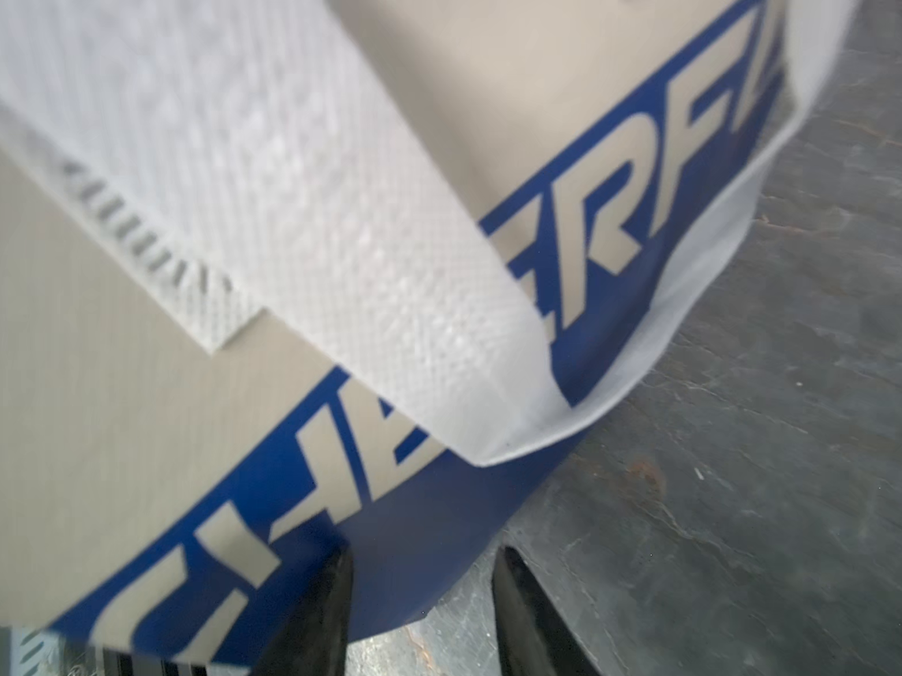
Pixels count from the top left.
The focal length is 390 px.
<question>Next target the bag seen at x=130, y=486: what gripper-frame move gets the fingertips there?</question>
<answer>4.5 cm left, 4.4 cm up, 2.0 cm back</answer>
